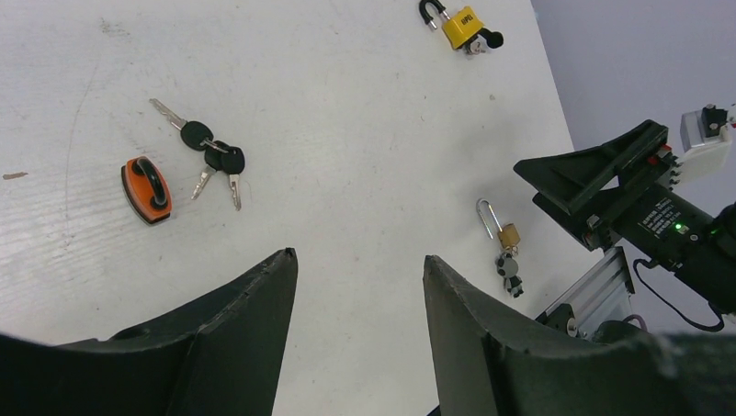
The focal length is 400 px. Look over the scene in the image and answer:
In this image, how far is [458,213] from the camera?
498mm

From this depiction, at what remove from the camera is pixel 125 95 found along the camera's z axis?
308 millimetres

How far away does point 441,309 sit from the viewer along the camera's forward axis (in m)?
0.105

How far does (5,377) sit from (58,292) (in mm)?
295

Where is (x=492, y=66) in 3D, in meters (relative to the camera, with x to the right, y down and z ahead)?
(0.181, -0.205, 0.576)

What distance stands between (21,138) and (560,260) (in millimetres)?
651

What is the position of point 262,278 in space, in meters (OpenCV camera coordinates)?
(-0.030, 0.020, 0.111)

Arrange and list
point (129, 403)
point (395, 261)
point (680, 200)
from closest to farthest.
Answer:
point (129, 403)
point (680, 200)
point (395, 261)

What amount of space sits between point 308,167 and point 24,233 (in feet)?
0.719

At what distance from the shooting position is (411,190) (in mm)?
458

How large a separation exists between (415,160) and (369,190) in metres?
0.079

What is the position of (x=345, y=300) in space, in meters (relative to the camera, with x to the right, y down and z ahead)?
(-0.022, 0.092, 0.393)

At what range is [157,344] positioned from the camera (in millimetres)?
63

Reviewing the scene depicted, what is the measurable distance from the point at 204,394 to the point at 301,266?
0.992ft

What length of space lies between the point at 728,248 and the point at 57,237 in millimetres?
489

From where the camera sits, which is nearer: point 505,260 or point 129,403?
point 129,403

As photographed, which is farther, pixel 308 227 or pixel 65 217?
pixel 308 227

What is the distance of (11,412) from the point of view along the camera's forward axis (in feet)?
0.125

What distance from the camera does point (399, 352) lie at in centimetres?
42.1

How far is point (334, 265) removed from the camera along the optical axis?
39.1 centimetres

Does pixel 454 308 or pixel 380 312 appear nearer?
pixel 454 308

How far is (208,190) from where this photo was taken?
1.093 feet

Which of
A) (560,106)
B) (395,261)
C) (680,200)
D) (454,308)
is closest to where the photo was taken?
(454,308)
